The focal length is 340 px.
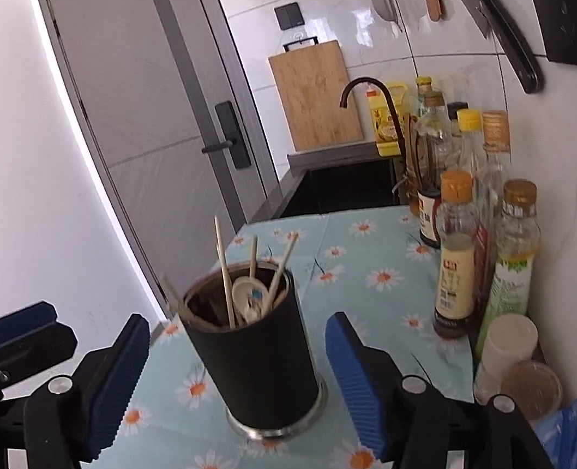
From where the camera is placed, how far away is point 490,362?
0.803ft

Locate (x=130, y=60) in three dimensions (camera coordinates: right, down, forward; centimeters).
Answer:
(-65.3, -76.1, 118.9)

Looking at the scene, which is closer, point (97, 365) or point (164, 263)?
point (97, 365)

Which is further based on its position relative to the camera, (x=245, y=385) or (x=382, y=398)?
(x=245, y=385)

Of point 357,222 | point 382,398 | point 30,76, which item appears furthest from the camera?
point 30,76

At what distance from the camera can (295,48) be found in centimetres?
103.8

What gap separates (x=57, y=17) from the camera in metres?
1.104

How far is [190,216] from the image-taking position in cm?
152.3

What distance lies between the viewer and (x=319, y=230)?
0.726 metres

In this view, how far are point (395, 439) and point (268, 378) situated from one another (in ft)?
0.739

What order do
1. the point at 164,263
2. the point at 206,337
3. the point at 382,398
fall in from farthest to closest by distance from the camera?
1. the point at 164,263
2. the point at 206,337
3. the point at 382,398

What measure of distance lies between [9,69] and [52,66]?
0.856 feet

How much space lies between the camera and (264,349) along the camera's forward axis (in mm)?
259

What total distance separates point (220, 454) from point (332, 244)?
0.446 meters

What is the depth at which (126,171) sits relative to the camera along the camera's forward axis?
1476 millimetres

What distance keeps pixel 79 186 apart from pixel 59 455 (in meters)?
1.720

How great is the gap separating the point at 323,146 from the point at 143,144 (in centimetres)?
81.9

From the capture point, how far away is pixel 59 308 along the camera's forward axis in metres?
1.257

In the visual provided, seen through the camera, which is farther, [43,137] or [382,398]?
[43,137]

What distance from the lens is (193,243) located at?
159.9cm

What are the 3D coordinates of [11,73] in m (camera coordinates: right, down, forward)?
(-1.244, -0.772, 1.015)

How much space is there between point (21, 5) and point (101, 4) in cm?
53.7

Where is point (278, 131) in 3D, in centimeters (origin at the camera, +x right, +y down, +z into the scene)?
(-2.9, -38.5, 121.3)
